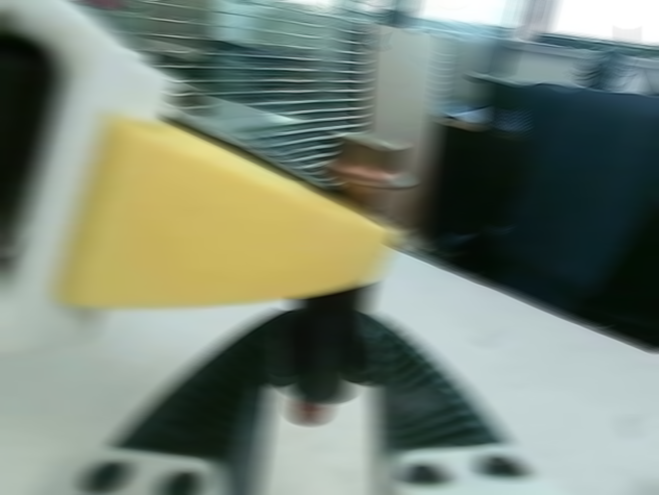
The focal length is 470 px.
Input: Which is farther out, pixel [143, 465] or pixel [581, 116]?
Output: pixel [581, 116]
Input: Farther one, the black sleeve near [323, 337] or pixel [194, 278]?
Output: black sleeve near [323, 337]
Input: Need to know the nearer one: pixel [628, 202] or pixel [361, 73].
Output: pixel [628, 202]
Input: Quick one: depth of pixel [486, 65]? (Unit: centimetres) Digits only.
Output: 218.4
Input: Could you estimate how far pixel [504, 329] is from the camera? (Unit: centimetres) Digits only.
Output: 41.7
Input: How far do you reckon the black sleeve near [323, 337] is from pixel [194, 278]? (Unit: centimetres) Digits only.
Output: 5.8
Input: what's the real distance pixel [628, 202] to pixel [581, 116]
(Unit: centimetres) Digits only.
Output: 9.6
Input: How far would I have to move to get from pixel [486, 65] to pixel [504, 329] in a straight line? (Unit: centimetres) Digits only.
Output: 207.4
